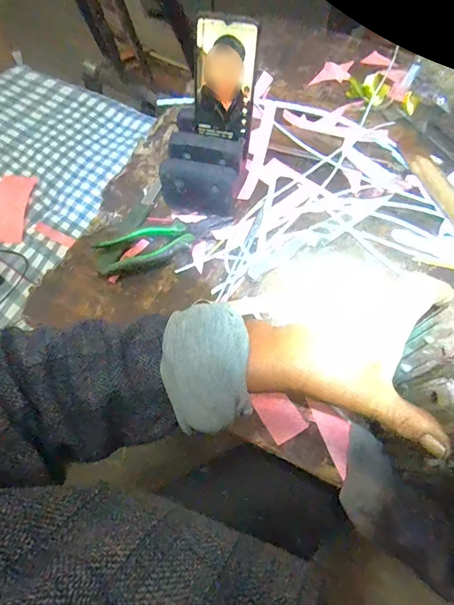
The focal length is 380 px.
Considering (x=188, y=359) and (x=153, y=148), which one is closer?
(x=188, y=359)

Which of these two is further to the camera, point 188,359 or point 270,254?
point 270,254

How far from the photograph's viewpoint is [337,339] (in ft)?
1.634

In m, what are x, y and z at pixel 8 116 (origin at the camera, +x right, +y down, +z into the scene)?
(-0.552, -0.469, 0.952)

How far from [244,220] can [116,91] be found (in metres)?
0.780

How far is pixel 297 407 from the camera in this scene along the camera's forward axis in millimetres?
444

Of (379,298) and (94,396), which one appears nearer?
(94,396)

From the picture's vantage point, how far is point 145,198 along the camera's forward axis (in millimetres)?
565

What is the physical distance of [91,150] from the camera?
86.4 centimetres

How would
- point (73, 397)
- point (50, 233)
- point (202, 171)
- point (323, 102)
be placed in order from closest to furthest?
point (73, 397) < point (202, 171) < point (323, 102) < point (50, 233)

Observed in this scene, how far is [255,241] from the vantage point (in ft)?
1.744

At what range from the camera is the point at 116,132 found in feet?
2.939

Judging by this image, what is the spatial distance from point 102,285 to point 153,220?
11.9 centimetres

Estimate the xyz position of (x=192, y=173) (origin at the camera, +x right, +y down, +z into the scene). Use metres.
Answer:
(-0.046, -0.171, 0.501)

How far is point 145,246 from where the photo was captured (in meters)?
0.539

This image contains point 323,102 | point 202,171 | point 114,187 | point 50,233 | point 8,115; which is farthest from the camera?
point 8,115

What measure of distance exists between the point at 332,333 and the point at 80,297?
343mm

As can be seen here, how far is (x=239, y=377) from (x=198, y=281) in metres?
0.250

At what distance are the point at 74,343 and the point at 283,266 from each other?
0.317 metres

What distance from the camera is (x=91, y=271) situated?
522 millimetres

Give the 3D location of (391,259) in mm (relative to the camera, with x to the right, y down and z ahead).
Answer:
(230, -59, 526)

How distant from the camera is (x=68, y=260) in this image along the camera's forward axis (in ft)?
1.732

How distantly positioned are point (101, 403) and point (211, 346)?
0.090 m
